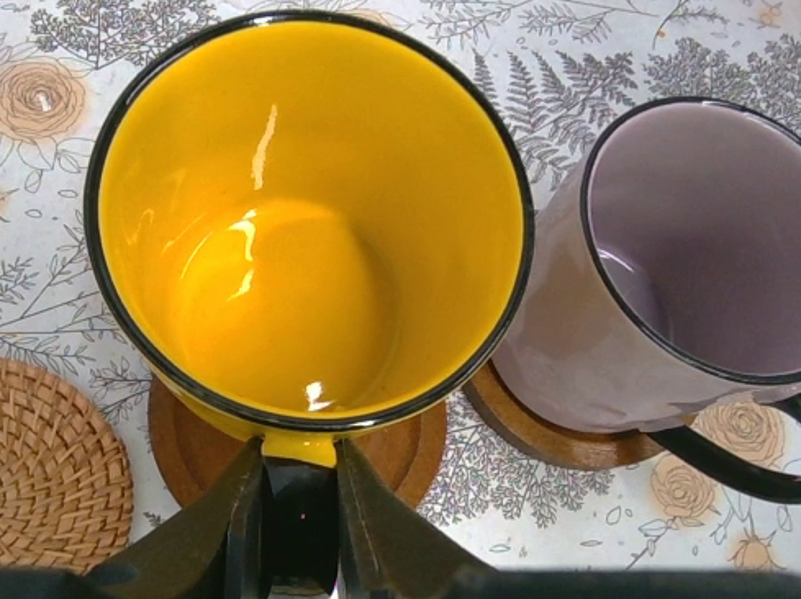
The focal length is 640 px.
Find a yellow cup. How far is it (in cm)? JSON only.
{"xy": [308, 210], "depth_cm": 17.6}
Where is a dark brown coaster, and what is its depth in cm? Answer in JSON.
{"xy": [552, 444], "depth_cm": 23.9}
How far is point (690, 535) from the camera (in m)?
0.25
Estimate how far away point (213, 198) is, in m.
0.16
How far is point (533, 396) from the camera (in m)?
0.23
